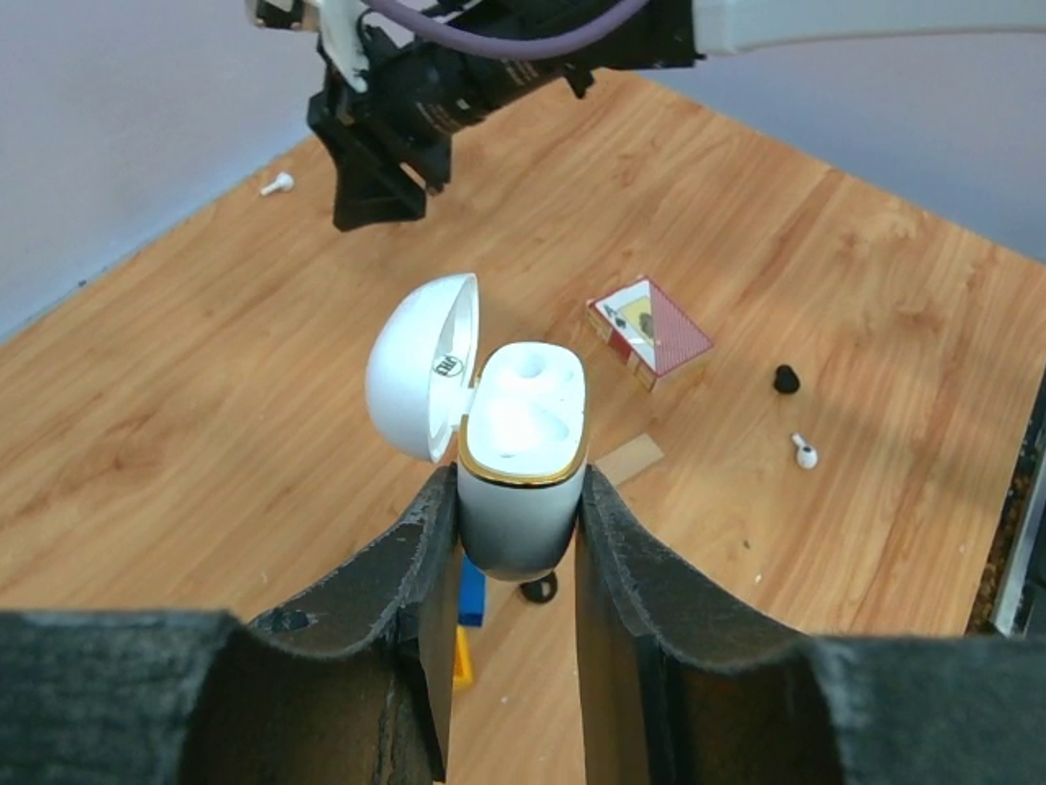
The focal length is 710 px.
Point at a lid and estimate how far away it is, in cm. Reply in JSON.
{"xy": [420, 363], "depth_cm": 11.5}
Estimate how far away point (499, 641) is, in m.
0.46
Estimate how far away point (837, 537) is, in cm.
51.9
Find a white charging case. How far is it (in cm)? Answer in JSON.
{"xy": [512, 416], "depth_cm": 12.4}
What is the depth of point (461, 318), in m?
0.14
